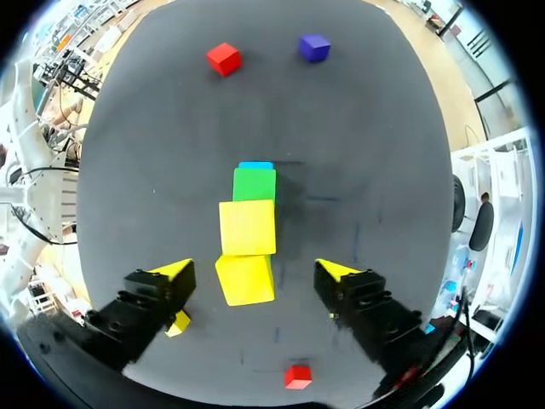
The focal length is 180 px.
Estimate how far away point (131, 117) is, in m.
0.201
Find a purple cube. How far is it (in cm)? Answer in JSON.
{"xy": [317, 54], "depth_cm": 17.1}
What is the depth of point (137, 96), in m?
0.202
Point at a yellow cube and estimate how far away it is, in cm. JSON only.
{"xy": [247, 221], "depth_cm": 9.8}
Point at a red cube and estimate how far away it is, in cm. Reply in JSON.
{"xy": [224, 57], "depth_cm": 16.4}
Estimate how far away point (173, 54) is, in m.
0.201
